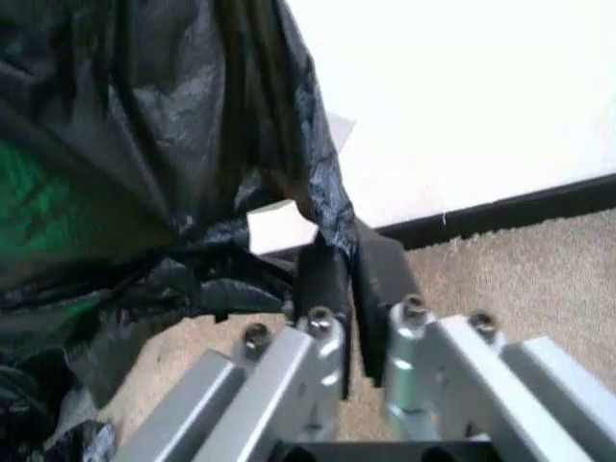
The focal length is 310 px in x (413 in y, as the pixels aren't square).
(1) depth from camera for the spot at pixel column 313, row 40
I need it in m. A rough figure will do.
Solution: 0.44 m or so.
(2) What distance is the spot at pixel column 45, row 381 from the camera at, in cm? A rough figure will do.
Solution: About 69 cm from the camera.
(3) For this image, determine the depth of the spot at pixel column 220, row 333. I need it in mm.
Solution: Somewhere near 689 mm.
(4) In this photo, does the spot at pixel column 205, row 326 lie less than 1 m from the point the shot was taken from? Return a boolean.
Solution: True
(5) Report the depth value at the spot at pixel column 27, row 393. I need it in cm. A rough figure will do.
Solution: Roughly 66 cm from the viewpoint.
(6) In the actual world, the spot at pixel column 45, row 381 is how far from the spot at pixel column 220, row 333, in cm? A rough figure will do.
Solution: That's roughly 40 cm.
